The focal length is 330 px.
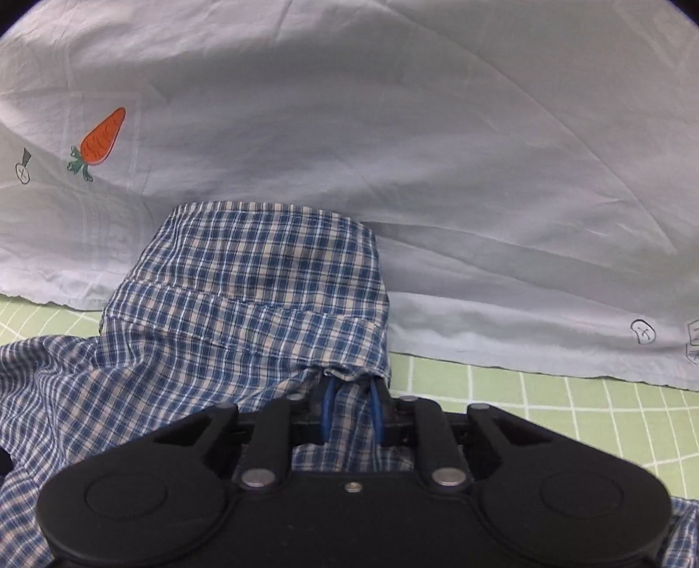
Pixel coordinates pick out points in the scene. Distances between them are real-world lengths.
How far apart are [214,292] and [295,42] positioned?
14.5cm

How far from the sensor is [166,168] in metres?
0.180

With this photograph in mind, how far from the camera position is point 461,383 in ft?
0.610

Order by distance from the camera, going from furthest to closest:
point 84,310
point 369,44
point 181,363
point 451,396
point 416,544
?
point 84,310, point 451,396, point 181,363, point 369,44, point 416,544

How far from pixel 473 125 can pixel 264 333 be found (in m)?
0.159

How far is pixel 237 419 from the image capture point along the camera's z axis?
8.5 centimetres

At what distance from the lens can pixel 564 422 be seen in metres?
0.164

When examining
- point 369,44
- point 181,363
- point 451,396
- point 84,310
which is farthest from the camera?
point 84,310

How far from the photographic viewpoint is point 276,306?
0.580 feet

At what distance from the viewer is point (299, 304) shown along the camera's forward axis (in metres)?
0.177

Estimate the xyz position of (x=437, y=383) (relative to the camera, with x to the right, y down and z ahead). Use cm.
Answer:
(4.8, 4.7, 18.5)

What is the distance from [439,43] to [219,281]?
0.175 meters

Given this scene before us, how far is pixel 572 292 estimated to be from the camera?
7.65 inches

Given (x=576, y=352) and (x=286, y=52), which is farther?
(x=576, y=352)

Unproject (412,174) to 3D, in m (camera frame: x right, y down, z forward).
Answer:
(0.033, -0.075, 0.176)

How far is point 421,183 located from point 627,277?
0.166 meters

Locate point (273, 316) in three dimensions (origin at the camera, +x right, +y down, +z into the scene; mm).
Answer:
(-44, 7, 170)

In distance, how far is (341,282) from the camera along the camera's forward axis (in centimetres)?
18.1

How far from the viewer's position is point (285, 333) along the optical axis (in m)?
0.163

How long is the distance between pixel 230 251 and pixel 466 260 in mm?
148

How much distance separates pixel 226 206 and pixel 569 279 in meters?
0.237

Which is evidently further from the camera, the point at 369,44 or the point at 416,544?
the point at 369,44

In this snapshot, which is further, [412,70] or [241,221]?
[241,221]
